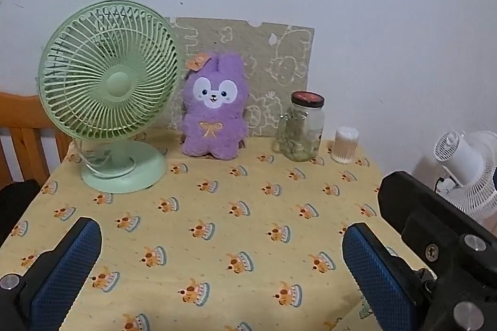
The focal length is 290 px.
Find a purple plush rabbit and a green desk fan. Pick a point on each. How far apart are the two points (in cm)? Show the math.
Purple plush rabbit: pixel (215, 91), depth ~ 58.6 cm
Green desk fan: pixel (110, 66), depth ~ 35.7 cm
Gap in the image plane ~ 13.5 cm
Depth gap = 58.6 - 35.7 = 22.9 cm
Distance = sqrt(gap in the image plane**2 + depth gap**2) = sqrt(13.5**2 + 22.9**2) = 26.6 cm
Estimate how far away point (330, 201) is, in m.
0.493
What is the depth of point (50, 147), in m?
0.705
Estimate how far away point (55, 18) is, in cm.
56.9
